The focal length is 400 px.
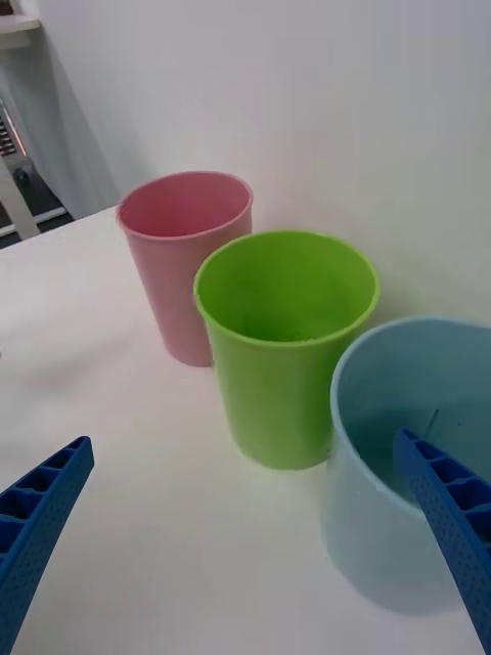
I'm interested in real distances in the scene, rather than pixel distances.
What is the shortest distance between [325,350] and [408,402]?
116 millimetres

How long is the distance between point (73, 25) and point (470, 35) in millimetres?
1073

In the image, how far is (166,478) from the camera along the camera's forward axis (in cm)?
46.9

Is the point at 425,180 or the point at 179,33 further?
the point at 179,33

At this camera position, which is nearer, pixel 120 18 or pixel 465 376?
pixel 465 376

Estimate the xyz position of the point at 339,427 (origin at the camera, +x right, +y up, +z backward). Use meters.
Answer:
(0.062, -0.061, -0.253)

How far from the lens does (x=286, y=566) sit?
15.49 inches

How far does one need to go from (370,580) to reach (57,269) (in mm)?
739

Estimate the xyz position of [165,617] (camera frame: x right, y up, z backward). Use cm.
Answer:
(-7.1, -26.8, -37.1)

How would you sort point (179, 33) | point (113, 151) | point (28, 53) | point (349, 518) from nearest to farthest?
point (349, 518) < point (179, 33) < point (113, 151) < point (28, 53)

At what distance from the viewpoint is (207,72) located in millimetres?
611

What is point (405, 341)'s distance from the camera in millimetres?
320

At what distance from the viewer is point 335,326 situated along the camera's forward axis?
1.518ft

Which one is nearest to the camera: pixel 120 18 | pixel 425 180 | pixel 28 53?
pixel 425 180

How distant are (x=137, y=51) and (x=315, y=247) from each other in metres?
0.642

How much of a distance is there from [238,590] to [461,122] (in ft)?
1.538

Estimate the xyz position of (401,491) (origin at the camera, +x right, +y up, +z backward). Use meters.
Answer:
(0.174, -0.175, -0.435)

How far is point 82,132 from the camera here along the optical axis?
1390 mm

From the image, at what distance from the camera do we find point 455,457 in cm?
38.0

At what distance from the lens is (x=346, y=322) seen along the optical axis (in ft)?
1.445

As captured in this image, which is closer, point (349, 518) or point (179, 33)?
point (349, 518)

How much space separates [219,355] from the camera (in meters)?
0.362

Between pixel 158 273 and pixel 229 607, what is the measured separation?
1.158 feet
